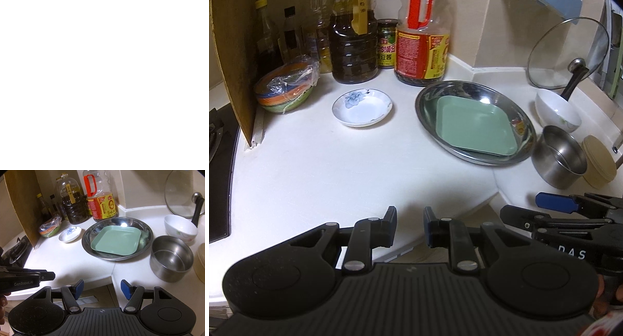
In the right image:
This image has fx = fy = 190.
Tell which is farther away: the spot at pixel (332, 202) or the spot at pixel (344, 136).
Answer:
The spot at pixel (344, 136).
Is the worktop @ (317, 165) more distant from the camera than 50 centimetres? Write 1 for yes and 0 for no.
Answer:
0
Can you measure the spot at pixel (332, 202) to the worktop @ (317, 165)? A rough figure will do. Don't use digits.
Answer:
Seven centimetres.
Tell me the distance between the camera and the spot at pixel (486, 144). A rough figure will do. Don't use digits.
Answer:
Twenty-nine centimetres.
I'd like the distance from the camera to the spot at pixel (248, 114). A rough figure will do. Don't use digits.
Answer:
Twenty-six centimetres.
